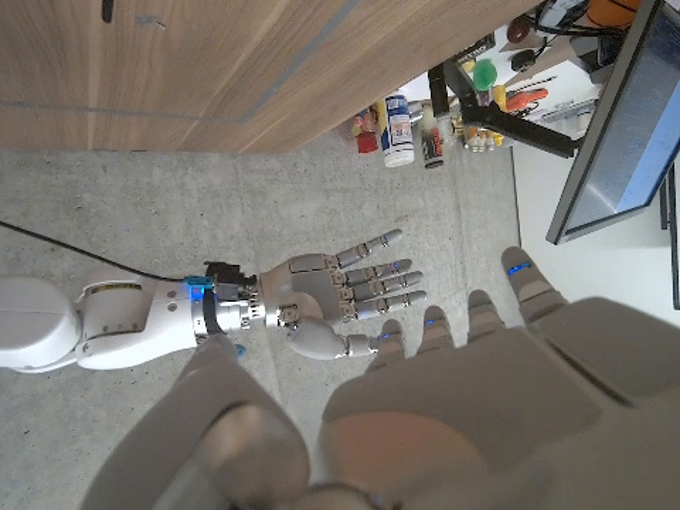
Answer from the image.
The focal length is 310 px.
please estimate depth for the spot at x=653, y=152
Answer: about 0.748m
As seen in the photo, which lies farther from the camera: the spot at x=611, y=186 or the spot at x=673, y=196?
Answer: the spot at x=673, y=196
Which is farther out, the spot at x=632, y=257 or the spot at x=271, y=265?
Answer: the spot at x=632, y=257
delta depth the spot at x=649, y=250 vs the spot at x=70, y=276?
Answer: about 0.902m
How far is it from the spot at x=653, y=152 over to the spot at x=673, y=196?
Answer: about 1.043m
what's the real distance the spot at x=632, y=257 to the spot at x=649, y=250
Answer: about 0.080m
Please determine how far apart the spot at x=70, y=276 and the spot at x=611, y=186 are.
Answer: about 1.197m
